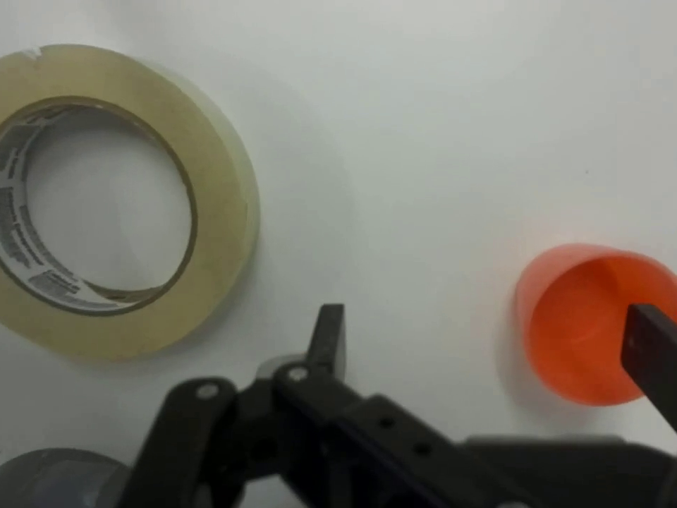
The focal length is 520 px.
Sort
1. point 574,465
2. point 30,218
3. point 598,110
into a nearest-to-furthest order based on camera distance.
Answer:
point 574,465 < point 598,110 < point 30,218

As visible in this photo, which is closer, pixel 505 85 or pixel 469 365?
pixel 505 85

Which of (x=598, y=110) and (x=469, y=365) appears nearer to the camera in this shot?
(x=598, y=110)

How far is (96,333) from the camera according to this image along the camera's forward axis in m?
0.215

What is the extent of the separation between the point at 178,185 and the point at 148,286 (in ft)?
0.156

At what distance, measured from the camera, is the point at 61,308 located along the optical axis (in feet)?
0.704

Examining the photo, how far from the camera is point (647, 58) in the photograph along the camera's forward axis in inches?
7.67

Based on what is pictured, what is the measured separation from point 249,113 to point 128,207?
65mm

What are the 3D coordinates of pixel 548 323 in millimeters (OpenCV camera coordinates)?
(92, 31, 220)

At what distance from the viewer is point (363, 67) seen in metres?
0.203

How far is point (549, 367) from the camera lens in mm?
205

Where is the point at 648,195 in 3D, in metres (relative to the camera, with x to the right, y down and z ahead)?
(0.130, -0.025, 0.208)

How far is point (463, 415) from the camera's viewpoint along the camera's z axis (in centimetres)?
23.7

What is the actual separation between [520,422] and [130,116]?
0.687 feet

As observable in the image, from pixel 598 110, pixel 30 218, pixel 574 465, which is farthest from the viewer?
pixel 30 218

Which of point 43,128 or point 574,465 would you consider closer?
point 574,465

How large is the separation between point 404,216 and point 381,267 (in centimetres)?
2.4

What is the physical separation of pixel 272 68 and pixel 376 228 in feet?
0.248

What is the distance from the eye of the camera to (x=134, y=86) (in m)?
0.190

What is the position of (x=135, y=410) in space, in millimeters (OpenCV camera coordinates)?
(-93, 72, 247)

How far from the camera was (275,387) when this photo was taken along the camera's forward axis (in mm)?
114

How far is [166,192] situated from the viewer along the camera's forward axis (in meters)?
0.222

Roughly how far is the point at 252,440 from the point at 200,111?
0.412 feet
